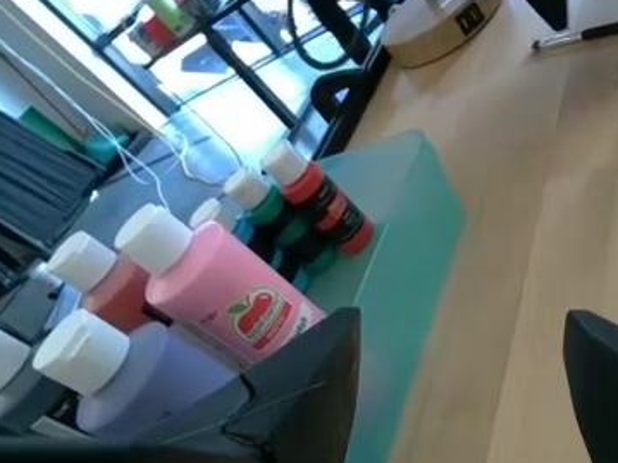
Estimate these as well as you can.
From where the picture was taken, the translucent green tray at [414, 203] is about 1 foot away.
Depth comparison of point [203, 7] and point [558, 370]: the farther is point [203, 7].
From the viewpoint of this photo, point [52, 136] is 15 feet away.
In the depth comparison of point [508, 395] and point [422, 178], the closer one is point [508, 395].
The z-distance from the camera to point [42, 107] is 15 feet.
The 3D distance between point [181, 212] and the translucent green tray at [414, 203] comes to 10 feet.
